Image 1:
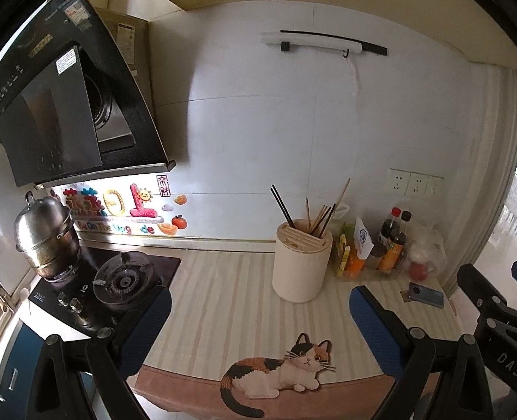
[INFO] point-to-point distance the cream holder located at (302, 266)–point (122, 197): 69.6 centimetres
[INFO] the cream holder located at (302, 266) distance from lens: 51.5 centimetres
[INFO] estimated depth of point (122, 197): 72.0 centimetres
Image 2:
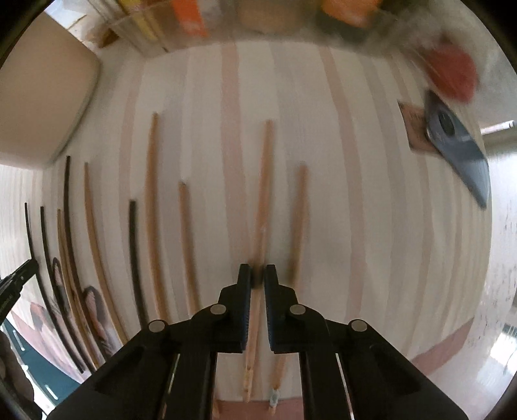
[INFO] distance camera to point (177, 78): 12.2 centimetres
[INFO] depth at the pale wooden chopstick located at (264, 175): 12.9 centimetres
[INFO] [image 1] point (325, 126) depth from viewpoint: 55.5 centimetres
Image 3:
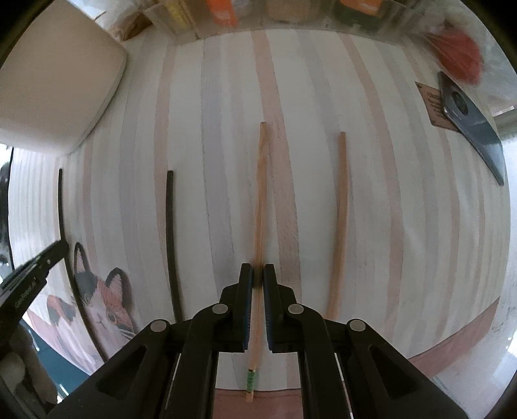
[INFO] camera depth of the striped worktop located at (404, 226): 12.0 centimetres
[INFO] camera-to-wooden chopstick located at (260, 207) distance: 12.7 centimetres
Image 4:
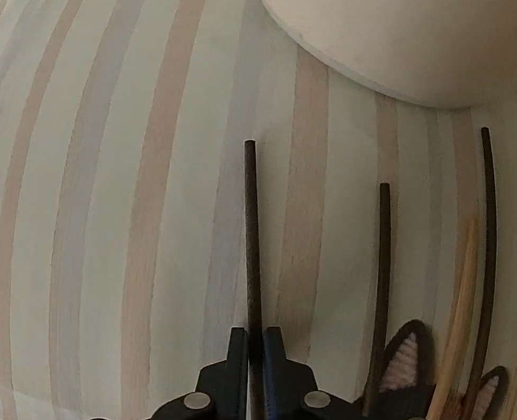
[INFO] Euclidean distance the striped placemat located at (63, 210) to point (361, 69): 14.7 centimetres
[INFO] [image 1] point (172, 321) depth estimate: 53.0 centimetres
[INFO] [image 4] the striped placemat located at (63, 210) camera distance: 12.8 centimetres
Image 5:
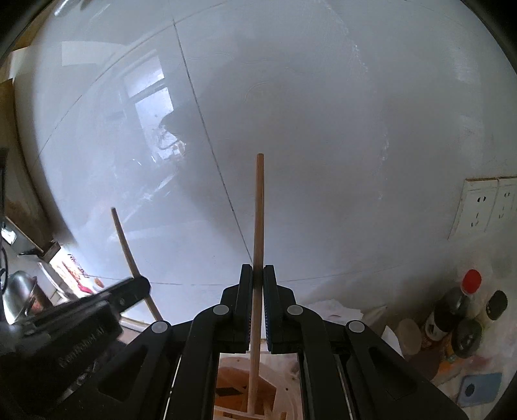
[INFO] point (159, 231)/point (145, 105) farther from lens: point (159, 231)
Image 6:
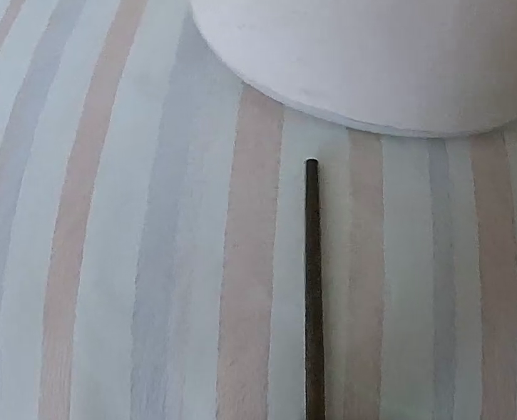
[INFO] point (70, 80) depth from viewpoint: 17.6 centimetres
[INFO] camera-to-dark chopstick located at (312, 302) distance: 13.3 centimetres
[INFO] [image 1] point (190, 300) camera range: 60.2 centimetres
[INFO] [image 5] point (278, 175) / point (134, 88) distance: 15.4 centimetres
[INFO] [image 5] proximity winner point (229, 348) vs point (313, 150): point (229, 348)
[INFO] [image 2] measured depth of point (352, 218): 13.2 centimetres
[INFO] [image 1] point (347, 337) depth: 48.0 centimetres
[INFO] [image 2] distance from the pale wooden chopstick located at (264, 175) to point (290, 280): 7.4 centimetres
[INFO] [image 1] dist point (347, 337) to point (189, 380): 43.0 centimetres
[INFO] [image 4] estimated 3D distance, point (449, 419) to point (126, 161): 19.9 centimetres
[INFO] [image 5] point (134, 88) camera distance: 12.3 centimetres
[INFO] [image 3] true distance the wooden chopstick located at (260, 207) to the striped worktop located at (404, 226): 10.9 centimetres
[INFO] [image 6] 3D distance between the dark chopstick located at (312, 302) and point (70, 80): 14.0 centimetres
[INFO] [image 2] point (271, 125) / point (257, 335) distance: 15.3 centimetres
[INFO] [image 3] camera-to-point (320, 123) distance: 12.1 centimetres
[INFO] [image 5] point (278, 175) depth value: 15.8 centimetres
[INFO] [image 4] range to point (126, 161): 13.2 centimetres
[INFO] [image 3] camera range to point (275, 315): 7.5 centimetres
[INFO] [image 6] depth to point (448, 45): 10.3 centimetres
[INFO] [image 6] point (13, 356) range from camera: 13.6 centimetres
